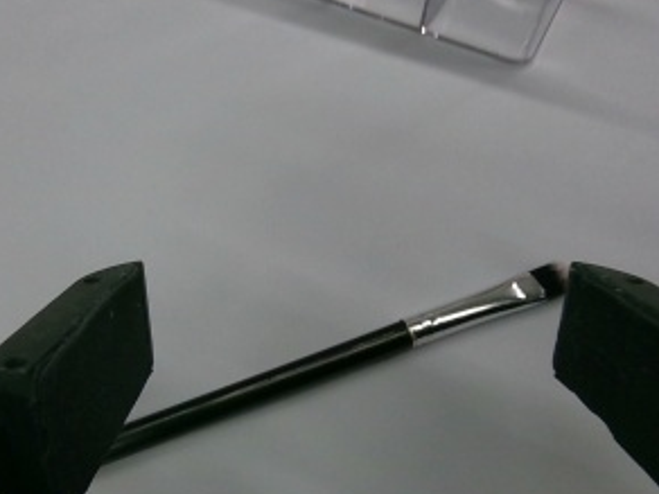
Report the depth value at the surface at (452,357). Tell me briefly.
Close to 13.0 cm.
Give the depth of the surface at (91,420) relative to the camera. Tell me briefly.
It's 7.0 cm away.
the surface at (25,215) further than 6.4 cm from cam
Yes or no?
Yes.
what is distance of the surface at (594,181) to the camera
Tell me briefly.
16.1 cm, roughly.
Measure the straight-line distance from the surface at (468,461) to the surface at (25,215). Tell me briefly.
Around 14.3 cm.
